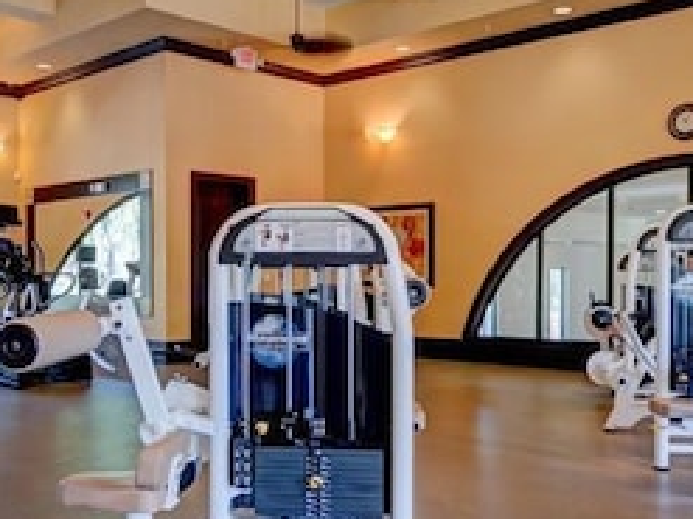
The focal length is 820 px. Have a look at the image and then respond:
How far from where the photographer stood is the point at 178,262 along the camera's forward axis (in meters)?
9.54

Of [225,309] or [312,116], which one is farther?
[312,116]

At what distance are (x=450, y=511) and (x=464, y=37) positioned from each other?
22.6 ft

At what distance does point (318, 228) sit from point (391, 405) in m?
0.71

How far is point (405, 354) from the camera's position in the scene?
9.33 ft

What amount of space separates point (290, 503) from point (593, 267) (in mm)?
6430

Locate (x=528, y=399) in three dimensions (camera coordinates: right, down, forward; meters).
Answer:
(1.55, 1.21, 7.04)

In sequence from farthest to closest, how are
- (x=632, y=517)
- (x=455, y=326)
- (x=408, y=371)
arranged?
1. (x=455, y=326)
2. (x=632, y=517)
3. (x=408, y=371)

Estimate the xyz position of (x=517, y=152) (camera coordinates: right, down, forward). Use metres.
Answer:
(1.92, -1.20, 9.29)

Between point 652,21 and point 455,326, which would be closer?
point 652,21

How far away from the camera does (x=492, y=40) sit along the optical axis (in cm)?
949

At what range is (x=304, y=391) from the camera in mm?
3196

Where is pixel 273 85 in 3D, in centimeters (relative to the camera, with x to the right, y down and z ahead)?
(-96, -224, 1057)

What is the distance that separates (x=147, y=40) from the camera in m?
9.42

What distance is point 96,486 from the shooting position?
2395 millimetres

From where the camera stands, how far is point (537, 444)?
17.3ft

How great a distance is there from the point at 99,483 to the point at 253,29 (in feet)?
24.5

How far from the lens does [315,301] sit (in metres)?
3.34

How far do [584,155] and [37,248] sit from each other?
7.20 metres

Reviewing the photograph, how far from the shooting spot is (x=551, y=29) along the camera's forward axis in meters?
8.98

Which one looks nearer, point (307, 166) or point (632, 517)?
point (632, 517)

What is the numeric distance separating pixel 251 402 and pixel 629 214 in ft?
20.7

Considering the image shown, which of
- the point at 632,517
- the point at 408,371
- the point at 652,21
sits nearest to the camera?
the point at 408,371
